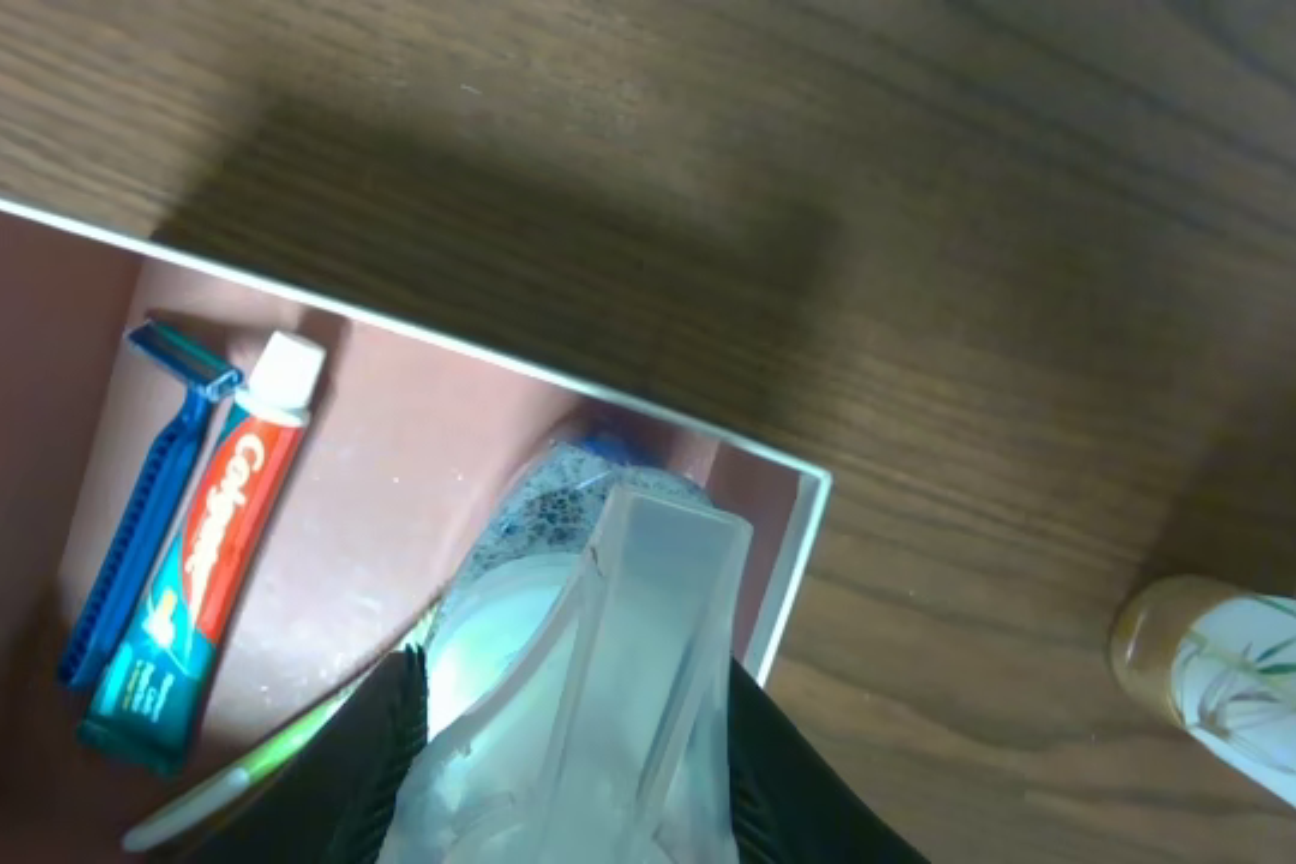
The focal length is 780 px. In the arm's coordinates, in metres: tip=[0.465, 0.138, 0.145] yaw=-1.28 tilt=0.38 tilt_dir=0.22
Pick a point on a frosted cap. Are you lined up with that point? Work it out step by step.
Frosted cap: pixel (282, 382)
Where the gripper would land: (557, 714)
Error right in the picture ≈ -0.076 m
Error up in the picture ≈ 0.042 m
Picture right, in the arm's axes = (cos(yaw), sin(yaw)) = (cos(-1.28), sin(-1.28)) = (0.287, -0.958)
Picture up, in the arm's axes = (-sin(yaw), cos(yaw)) = (0.958, 0.287)
Move = error right · picture right + error up · picture up = -0.076 · (0.287, -0.958) + 0.042 · (0.958, 0.287) = (0.018, 0.085) m
New position = tip + move = (0.465, 0.138) + (0.018, 0.085) = (0.483, 0.223) m
Length of the move = √(0.018² + 0.085²) = 0.087 m
Lined up (within 0.02 m)? 0.087 ≥ 0.02, so no
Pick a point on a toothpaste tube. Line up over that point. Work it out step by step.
Toothpaste tube: pixel (138, 728)
Where the gripper would land: (557, 714)
Error right in the picture ≈ -0.126 m
Error up in the picture ≈ -0.066 m
Picture right, in the arm's axes = (cos(yaw), sin(yaw)) = (cos(-1.28), sin(-1.28)) = (0.287, -0.958)
Picture up, in the arm's axes = (-sin(yaw), cos(yaw)) = (0.958, 0.287)
Move = error right · picture right + error up · picture up = -0.126 · (0.287, -0.958) + (-0.066) · (0.958, 0.287) = (-0.099, 0.102) m
New position = tip + move = (0.465, 0.138) + (-0.099, 0.102) = (0.366, 0.240) m
Length of the move = √((-0.099)² + 0.102²) = 0.142 m
Already lined up (within 0.02 m)? 0.142 ≥ 0.02, so no
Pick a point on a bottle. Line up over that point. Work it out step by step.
Bottle: pixel (1220, 649)
Where the gripper would land: (557, 714)
Error right in the picture ≈ 0.187 m
Error up in the picture ≈ -0.031 m, after correcting for the viewing angle (in raw pixels, the point is above the landing spot)
Picture right, in the arm's axes = (cos(yaw), sin(yaw)) = (cos(-1.28), sin(-1.28)) = (0.287, -0.958)
Picture up, in the arm's axes = (-sin(yaw), cos(yaw)) = (0.958, 0.287)
Move = error right · picture right + error up · picture up = 0.187 · (0.287, -0.958) + (-0.031) · (0.958, 0.287) = (0.024, -0.188) m
New position = tip + move = (0.465, 0.138) + (0.024, -0.188) = (0.489, -0.050) m
Length of the move = √(0.024² + (-0.188)²) = 0.190 m
Already lined up (within 0.02 m)? 0.190 ≥ 0.02, so no
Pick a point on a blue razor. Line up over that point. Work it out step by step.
Blue razor: pixel (212, 380)
Where the gripper would land: (557, 714)
Error right in the picture ≈ -0.094 m
Error up in the picture ≈ 0.042 m
Picture right, in the arm's axes = (cos(yaw), sin(yaw)) = (cos(-1.28), sin(-1.28)) = (0.287, -0.958)
Picture up, in the arm's axes = (-sin(yaw), cos(yaw)) = (0.958, 0.287)
Move = error right · picture right + error up · picture up = -0.094 · (0.287, -0.958) + 0.042 · (0.958, 0.287) = (0.013, 0.102) m
New position = tip + move = (0.465, 0.138) + (0.013, 0.102) = (0.478, 0.240) m
Length of the move = √(0.013² + 0.102²) = 0.103 m
Already lined up (within 0.02 m)? 0.103 ≥ 0.02, so no
